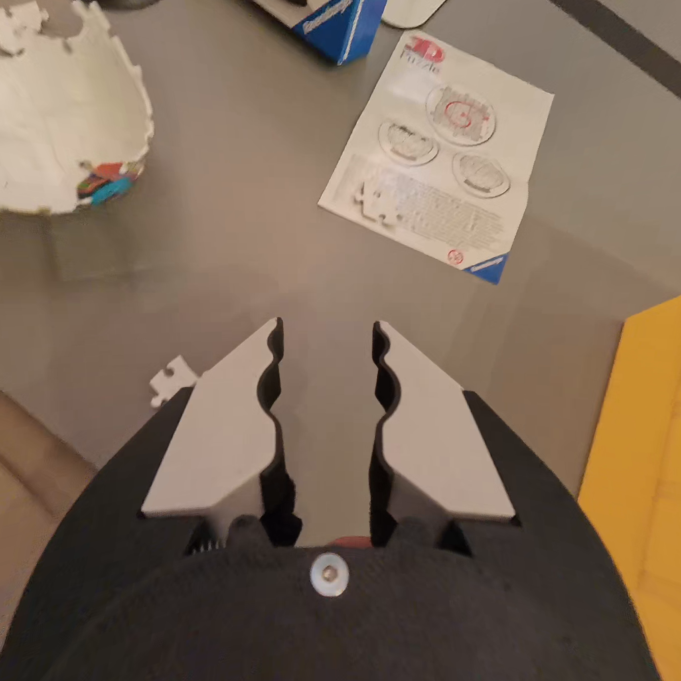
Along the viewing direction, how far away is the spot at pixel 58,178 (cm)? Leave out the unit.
19.7
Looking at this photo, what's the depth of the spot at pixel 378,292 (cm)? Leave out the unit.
23.2
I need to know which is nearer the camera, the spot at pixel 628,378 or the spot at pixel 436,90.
spot at pixel 628,378
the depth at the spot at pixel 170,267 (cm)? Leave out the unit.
21.3
